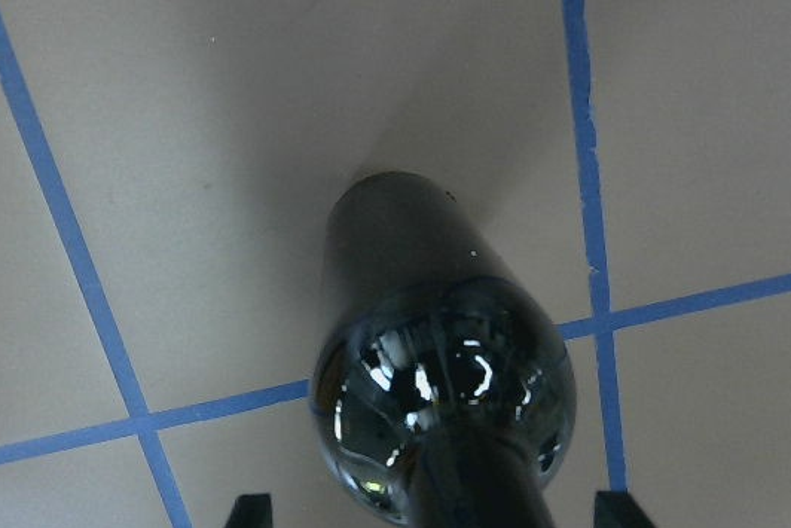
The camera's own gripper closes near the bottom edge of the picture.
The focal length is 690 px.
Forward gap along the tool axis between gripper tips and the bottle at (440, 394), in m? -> 0.007 metres.
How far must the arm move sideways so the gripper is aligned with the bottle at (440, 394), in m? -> Right: 0.003 metres.
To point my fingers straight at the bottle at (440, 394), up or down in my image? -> Up.
